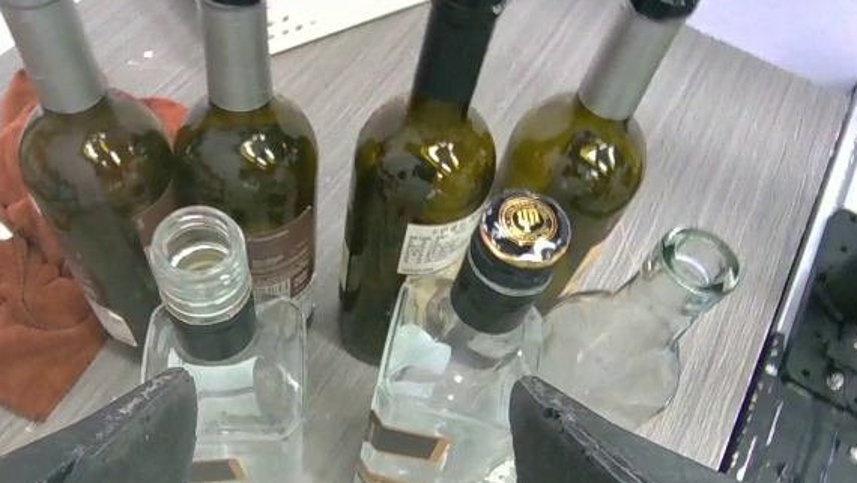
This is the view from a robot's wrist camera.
Input: After a vertical cut through the gripper's center, which piece, right or left, should I keep to get rid of the wine bottle at (96, 160)?
Output: right
Input: Scanning sideways across the image, starting from which edge, right or left, would the wine bottle at (96, 160) turn up later?
Output: right
Input: To get the orange cloth at (35, 325) out of the picture by the longest sideways route, do I slide it left or right?
Output: right
